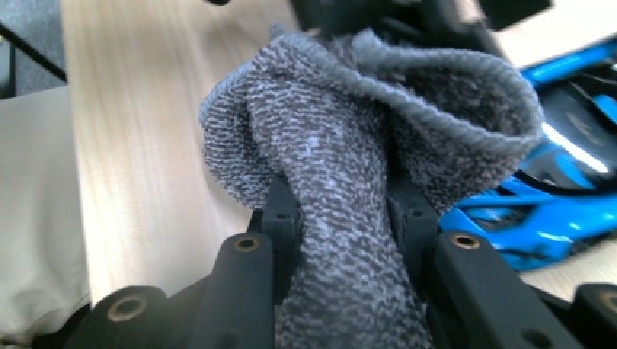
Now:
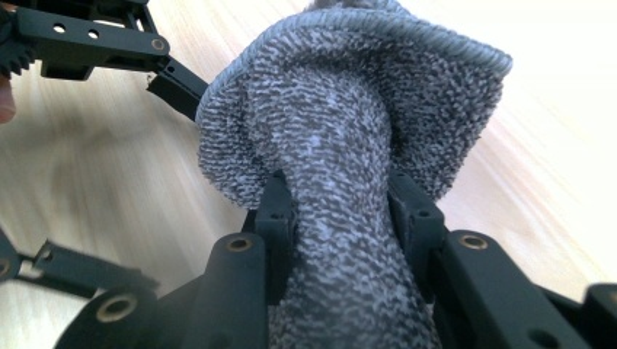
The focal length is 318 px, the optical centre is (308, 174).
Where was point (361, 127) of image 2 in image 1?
moved
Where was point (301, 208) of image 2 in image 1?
moved
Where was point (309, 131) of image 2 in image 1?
moved
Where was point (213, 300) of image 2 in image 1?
on the gripper
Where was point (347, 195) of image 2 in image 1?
moved
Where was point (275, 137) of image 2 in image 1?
moved
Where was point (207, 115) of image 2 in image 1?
moved
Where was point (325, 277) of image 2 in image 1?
moved
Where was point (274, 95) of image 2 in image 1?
moved
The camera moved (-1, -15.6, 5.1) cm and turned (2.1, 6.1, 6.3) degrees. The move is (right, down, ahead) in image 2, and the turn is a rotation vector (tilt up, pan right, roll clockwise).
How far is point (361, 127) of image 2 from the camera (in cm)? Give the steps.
In image 1: it moved, so can't triangulate
Depth: about 8.4 cm
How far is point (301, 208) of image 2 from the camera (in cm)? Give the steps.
In image 1: it moved, so can't triangulate
Depth: about 7.6 cm
